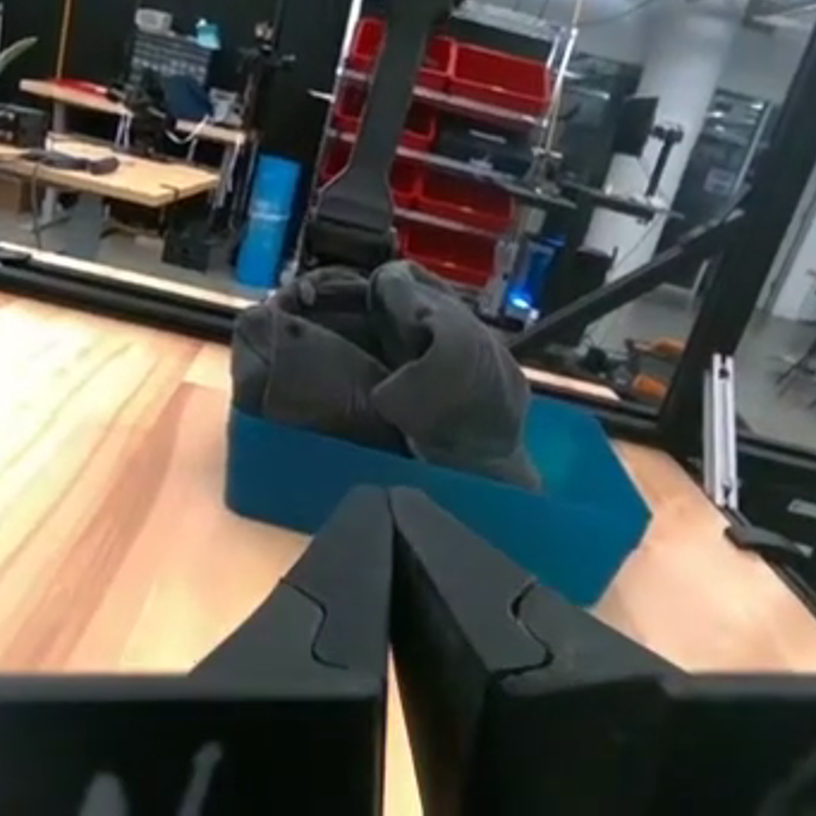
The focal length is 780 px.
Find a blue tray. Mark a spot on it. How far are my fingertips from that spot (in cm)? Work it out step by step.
Where the fingertips would meet: pixel (389, 527), depth ≈ 11.0 cm
Blue tray: pixel (568, 530), depth ≈ 44.7 cm
Forward = object depth − fingertip depth = 44.7 − 11.0 = 33.7 cm
Right of the fingertips ≈ 13.5 cm
Down from the fingertips ≈ 6.1 cm
Straight-line distance = √(forward² + right² + down²) = √(33.7² + 13.5² + 6.1²) = 36.8 cm
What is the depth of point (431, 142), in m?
4.552
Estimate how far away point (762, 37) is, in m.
4.522
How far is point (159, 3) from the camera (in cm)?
469.8
